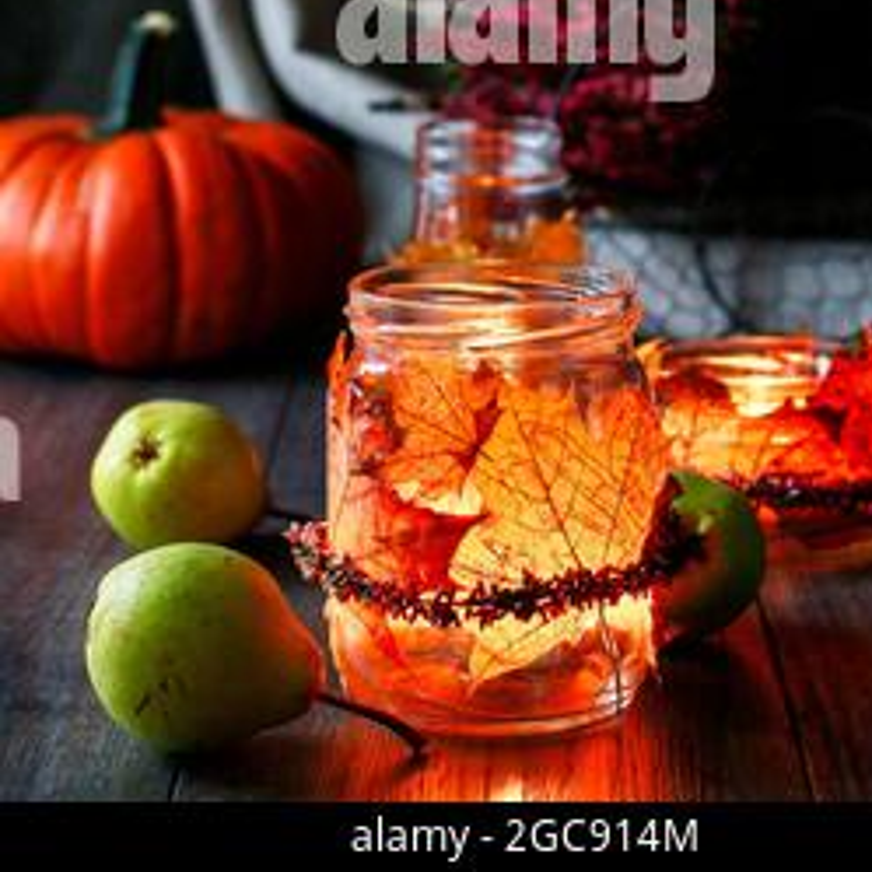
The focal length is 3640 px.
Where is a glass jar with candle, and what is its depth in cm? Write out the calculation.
Position in the image: (492, 495)
Edges: (488, 264), (495, 733)
Size in pixels = sqrt((495 - 488)**2 + (733 - 264)**2) = 469 px
Physical size ~ 12.5 cm
Distance from the camera = focal length * physical size / size in pixels = 3640 * 12.5 / 469 = 97.0 cm
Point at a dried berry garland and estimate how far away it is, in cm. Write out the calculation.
Position in the image: (492, 597)
Edges: (306, 579), (702, 555)
Size in pixels = sqrt((702 - 306)**2 + (579 - 555)**2) = 397 px
Physical size ~ 10.5 cm
Distance from the camera = focal length * physical size / size in pixels = 3640 * 10.5 / 397 = 96.3 cm
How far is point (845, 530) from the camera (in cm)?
116.7
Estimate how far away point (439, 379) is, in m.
0.973
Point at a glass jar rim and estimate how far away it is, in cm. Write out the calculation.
Position in the image: (492, 302)
Edges: (348, 306), (639, 302)
Size in pixels = sqrt((639 - 348)**2 + (306 - 302)**2) = 291 px
Physical size ~ 7.9 cm
Distance from the camera = focal length * physical size / size in pixels = 3640 * 7.9 / 291 = 98.8 cm
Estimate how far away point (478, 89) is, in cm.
149.1
